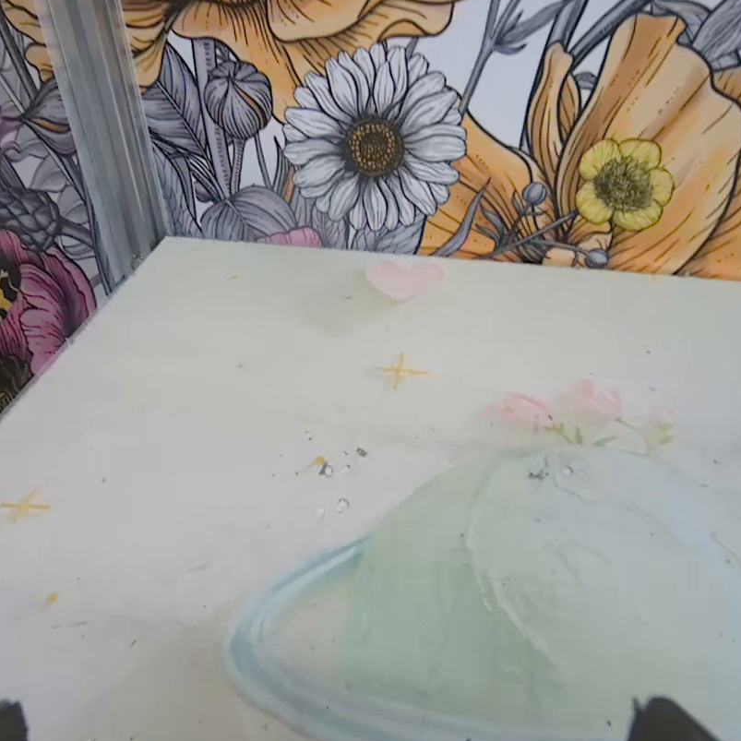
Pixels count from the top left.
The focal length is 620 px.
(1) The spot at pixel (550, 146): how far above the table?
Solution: 6.1 cm.
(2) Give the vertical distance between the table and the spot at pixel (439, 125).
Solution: 7.2 cm.
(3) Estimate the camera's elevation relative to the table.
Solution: 21.3 cm.
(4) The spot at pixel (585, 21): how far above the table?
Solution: 12.9 cm.
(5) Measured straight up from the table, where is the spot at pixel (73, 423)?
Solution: 0.0 cm.
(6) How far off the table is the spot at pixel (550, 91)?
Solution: 9.4 cm.
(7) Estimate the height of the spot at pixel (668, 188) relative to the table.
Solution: 4.0 cm.
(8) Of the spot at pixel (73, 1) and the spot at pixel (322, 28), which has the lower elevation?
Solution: The spot at pixel (322, 28).
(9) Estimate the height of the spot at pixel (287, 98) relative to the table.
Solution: 8.6 cm.
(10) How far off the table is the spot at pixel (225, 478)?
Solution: 0.0 cm.
